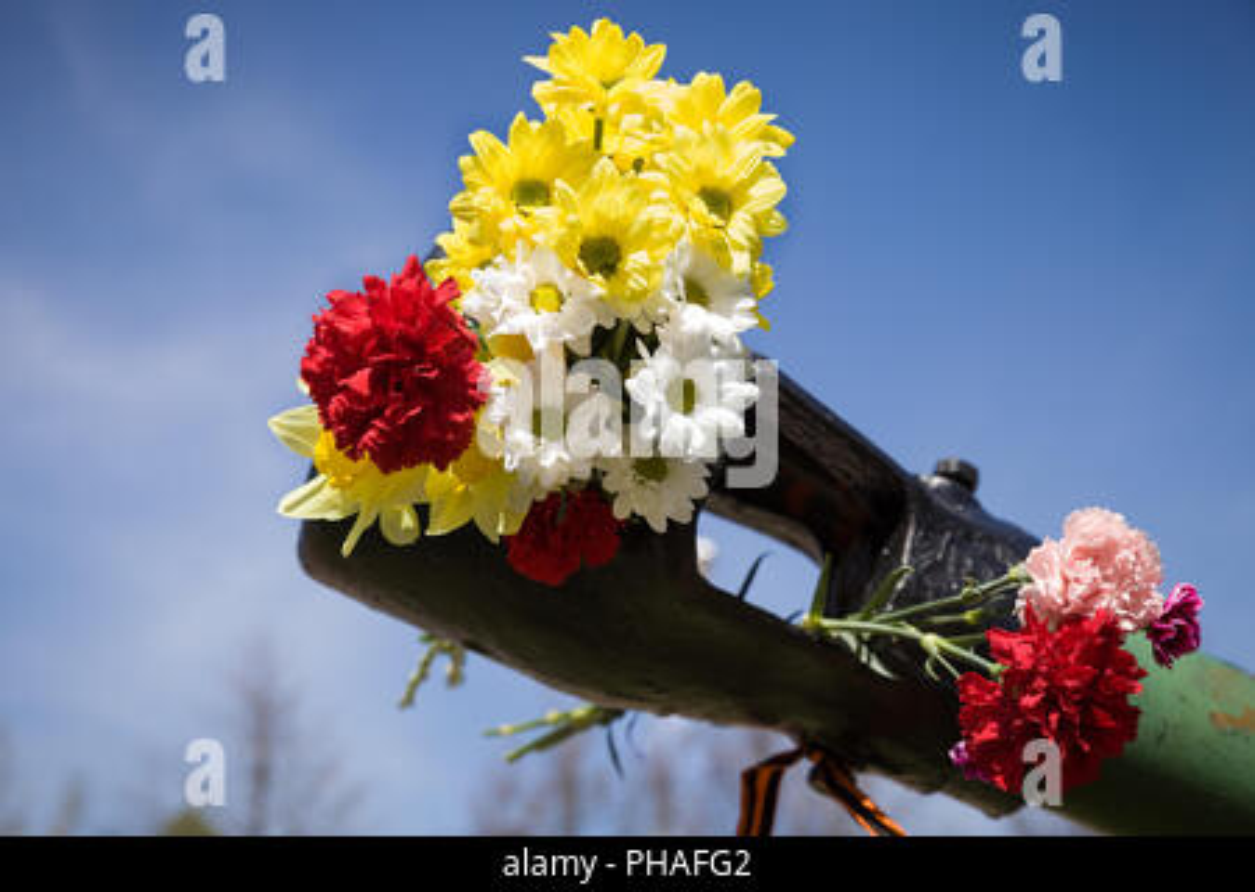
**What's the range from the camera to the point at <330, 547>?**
763 millimeters

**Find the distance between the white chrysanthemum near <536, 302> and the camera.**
673 millimeters

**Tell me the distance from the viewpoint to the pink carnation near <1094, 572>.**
757 millimeters

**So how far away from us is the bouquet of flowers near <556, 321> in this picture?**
667 millimeters

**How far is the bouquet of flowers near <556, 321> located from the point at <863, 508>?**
306 millimeters

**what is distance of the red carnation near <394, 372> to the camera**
656 millimeters

